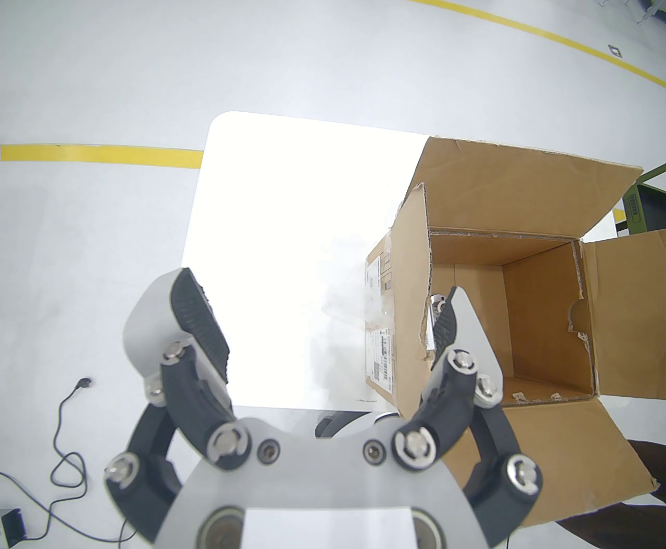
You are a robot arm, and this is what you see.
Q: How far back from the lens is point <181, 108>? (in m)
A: 1.23
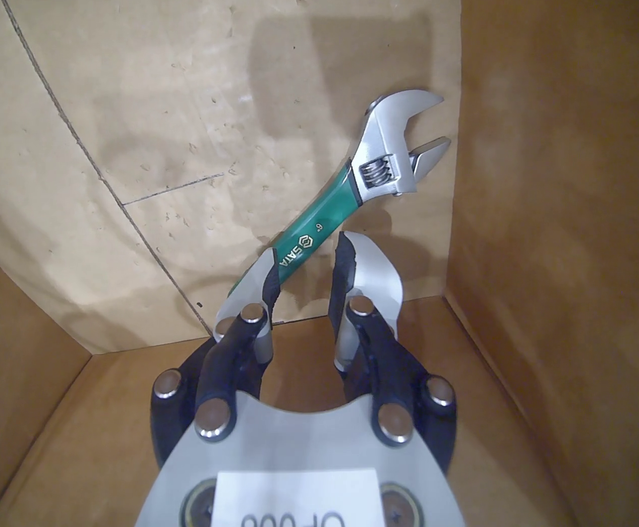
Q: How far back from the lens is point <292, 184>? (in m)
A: 0.12
